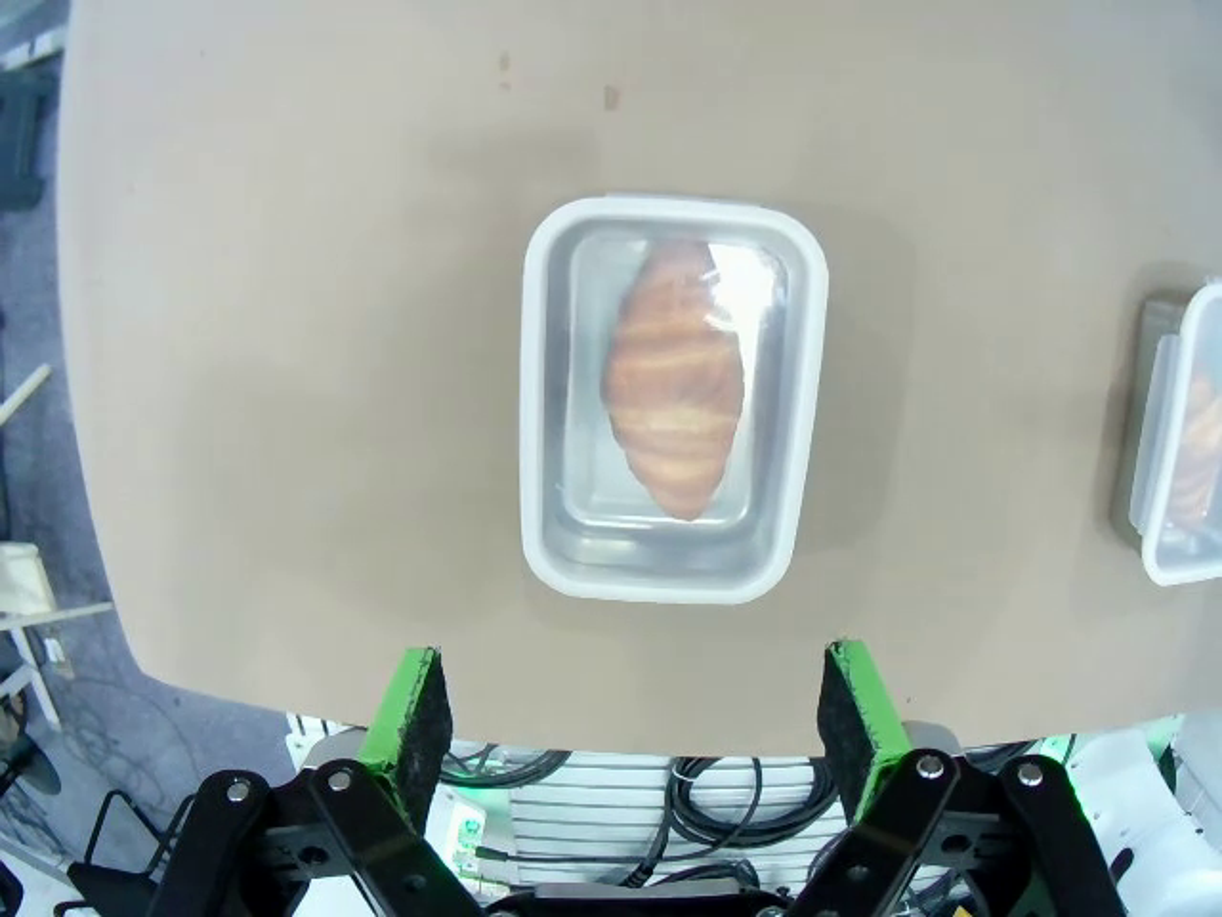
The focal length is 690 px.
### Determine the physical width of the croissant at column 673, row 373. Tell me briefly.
About 6.8 cm, judging by the image.

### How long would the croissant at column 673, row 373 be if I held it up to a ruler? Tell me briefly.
12.3 cm.

